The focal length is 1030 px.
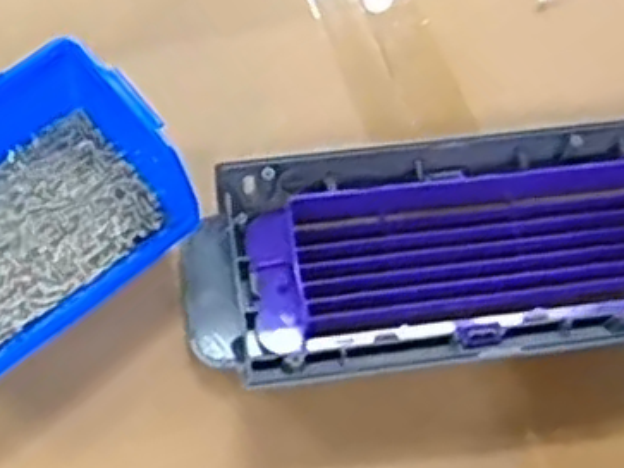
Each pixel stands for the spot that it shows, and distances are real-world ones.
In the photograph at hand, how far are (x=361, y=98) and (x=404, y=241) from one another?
6.9cm

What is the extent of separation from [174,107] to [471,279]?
0.140 meters

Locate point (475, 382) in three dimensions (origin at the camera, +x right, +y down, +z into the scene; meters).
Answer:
(0.059, 0.053, 0.383)

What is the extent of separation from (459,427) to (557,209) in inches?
3.56

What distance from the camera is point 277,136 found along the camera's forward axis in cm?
41.9

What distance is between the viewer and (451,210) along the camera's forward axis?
0.395 metres

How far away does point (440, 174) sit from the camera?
392 mm

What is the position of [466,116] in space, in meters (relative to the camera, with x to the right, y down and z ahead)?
(0.064, -0.050, 0.429)

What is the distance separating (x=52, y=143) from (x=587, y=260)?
20.6cm

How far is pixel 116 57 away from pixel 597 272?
0.688ft

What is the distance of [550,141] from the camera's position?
392mm

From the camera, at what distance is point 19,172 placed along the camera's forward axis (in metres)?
0.379

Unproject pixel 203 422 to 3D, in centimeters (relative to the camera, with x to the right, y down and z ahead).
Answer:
(-3.8, 6.5, 36.9)

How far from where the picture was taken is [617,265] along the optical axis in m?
0.392

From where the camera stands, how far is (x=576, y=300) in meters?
0.384

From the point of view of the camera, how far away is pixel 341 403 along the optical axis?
37.6 centimetres

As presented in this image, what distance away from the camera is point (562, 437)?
0.376 meters

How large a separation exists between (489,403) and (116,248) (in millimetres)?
145
